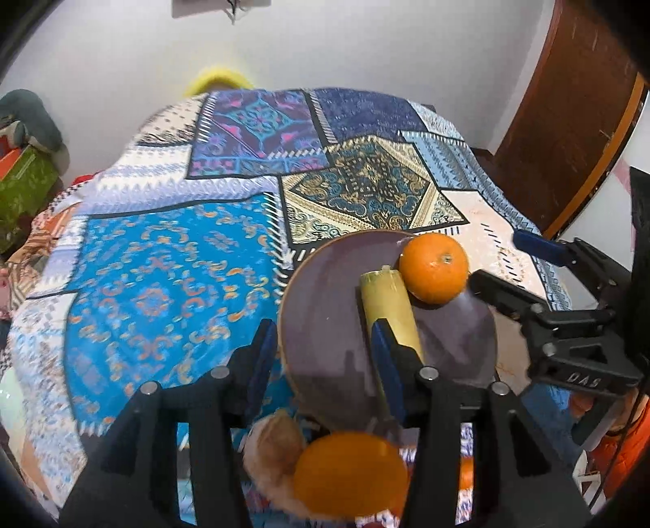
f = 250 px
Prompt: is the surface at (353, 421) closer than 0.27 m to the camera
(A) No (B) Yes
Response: B

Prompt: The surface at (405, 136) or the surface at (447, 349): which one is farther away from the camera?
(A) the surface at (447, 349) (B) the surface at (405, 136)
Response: B

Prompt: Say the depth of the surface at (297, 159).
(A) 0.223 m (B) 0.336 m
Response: B

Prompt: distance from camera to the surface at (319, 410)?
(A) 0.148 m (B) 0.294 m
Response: A

